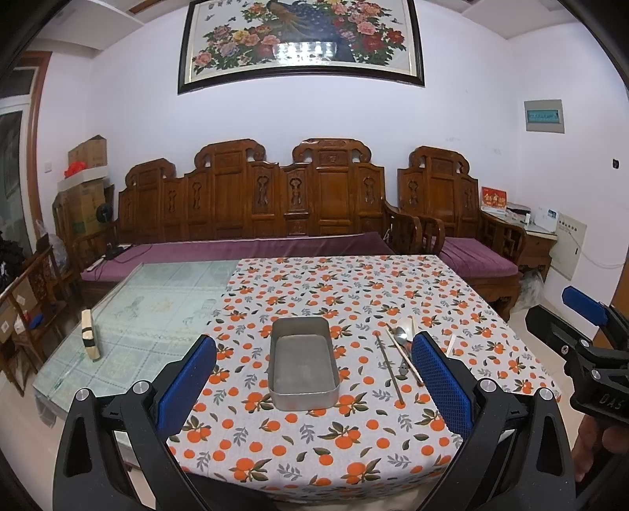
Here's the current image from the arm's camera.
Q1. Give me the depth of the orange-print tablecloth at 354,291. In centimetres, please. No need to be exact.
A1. 73

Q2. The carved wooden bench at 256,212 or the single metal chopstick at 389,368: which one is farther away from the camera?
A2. carved wooden bench

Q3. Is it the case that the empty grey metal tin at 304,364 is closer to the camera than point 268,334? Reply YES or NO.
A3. YES.

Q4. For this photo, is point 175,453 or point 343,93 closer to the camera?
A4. point 175,453

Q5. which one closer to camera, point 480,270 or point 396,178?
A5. point 480,270

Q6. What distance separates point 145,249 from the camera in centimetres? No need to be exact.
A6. 142

